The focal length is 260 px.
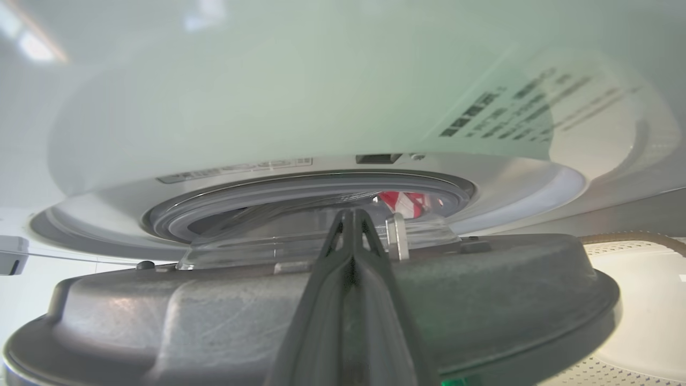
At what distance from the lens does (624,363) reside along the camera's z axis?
0.328 m

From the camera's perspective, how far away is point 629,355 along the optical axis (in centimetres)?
32.3
